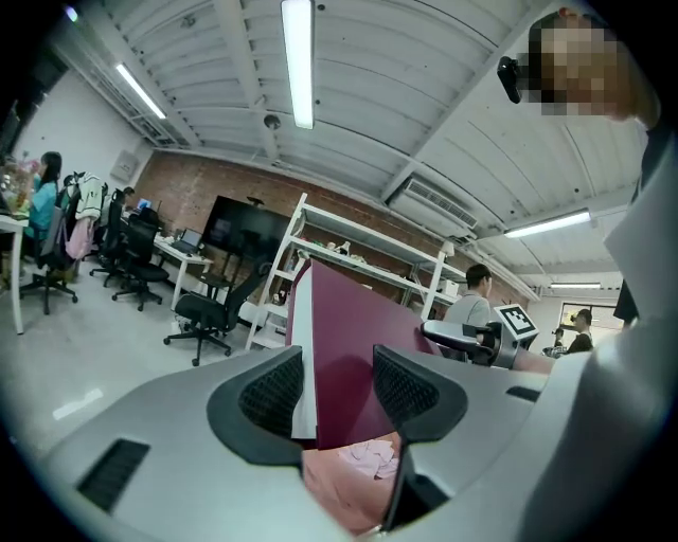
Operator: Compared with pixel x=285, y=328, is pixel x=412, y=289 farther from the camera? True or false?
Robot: True.
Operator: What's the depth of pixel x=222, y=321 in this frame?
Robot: 1.30 m.
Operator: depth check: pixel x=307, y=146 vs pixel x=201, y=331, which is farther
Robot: Pixel x=307, y=146.
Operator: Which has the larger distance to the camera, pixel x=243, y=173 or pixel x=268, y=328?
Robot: Pixel x=243, y=173.
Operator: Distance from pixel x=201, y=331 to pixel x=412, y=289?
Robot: 3.03 m.
